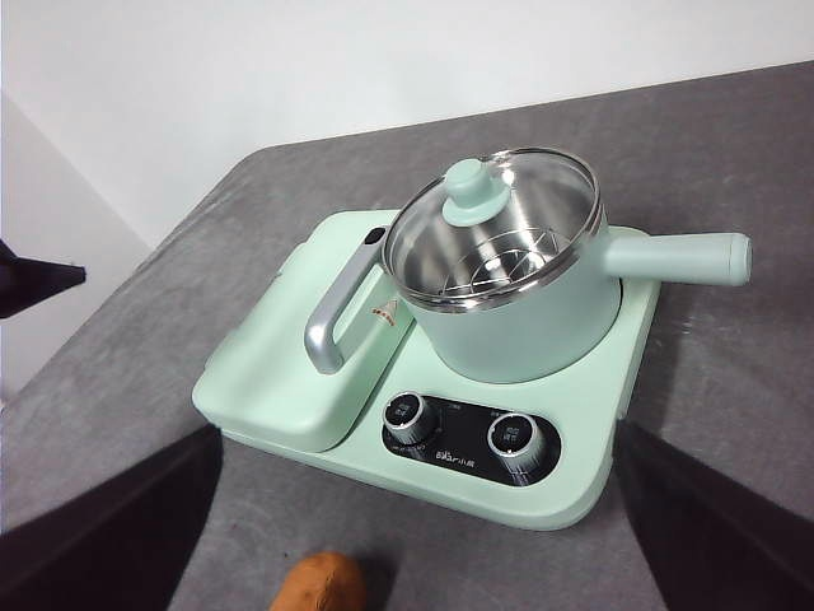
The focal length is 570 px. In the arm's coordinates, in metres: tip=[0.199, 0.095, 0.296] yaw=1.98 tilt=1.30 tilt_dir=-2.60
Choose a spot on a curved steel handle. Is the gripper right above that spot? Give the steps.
Curved steel handle: pixel (326, 309)
Spot straight below the gripper: below the picture
Error right in the picture ≈ -0.142 m
Error up in the picture ≈ 0.268 m
Picture right, in the arm's axes = (cos(yaw), sin(yaw)) = (cos(1.98), sin(1.98)) = (-0.398, 0.917)
Picture up, in the arm's axes = (-sin(yaw), cos(yaw)) = (-0.917, -0.398)
Move = error right · picture right + error up · picture up = -0.142 · (-0.398, 0.917) + 0.268 · (-0.917, -0.398) = (-0.189, -0.237) m
Target = tip + move = (0.199, 0.095) + (-0.189, -0.237) = (0.010, -0.142) m
Length of the move = √((-0.189)² + (-0.237)²) = 0.303 m
Lined up (within 0.02 m)? 0.303 ≥ 0.02, so no
